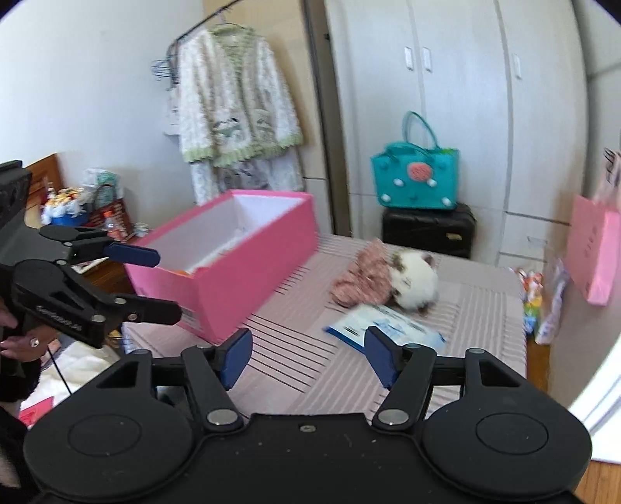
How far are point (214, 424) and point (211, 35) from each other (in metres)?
1.337

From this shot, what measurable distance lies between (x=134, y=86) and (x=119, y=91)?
9.4 cm

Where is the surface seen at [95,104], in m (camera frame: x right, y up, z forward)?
(-1.109, 0.868, 1.026)

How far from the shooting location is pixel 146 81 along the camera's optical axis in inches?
46.99

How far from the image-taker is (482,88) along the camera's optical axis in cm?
76.4

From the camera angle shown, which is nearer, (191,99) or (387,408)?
(387,408)

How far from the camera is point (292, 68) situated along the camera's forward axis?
117.6cm

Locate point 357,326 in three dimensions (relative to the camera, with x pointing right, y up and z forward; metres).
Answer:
(0.062, -0.071, 0.353)

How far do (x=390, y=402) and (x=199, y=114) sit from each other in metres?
1.182

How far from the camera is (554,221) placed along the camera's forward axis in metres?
0.849

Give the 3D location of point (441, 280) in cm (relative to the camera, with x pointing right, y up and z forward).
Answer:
(21.6, -1.8, 43.0)

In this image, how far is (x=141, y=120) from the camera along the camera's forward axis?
127.8 centimetres

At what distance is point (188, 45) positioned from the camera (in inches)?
33.27

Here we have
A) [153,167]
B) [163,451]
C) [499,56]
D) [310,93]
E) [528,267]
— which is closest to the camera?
[163,451]

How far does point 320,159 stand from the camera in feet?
4.563

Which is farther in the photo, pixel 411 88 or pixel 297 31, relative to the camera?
pixel 297 31

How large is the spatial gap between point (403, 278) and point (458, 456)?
1.065 feet

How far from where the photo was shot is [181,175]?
62.94 inches

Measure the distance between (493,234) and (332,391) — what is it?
1.102 m

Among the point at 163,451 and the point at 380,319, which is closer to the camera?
the point at 163,451

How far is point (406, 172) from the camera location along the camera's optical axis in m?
0.938

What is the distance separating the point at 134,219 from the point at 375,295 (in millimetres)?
1534

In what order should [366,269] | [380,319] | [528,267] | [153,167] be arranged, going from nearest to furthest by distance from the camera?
[380,319]
[366,269]
[528,267]
[153,167]
